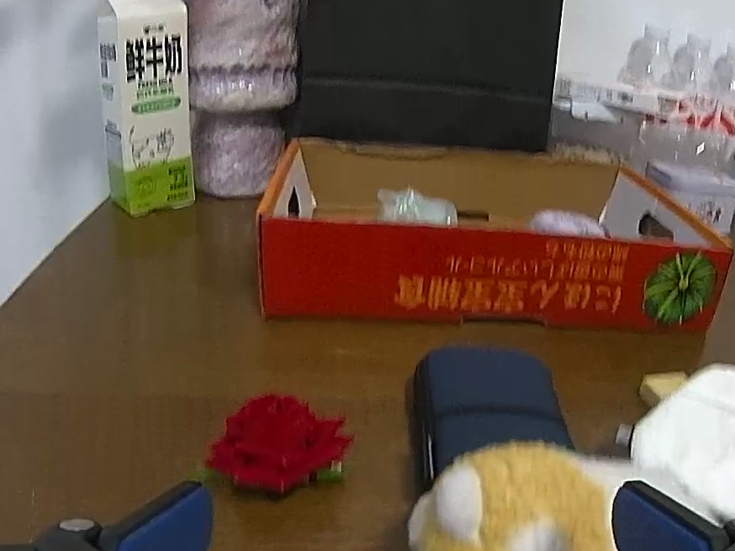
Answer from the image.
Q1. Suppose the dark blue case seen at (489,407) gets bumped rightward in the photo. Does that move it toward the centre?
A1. no

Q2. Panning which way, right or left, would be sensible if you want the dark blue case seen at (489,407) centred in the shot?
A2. right

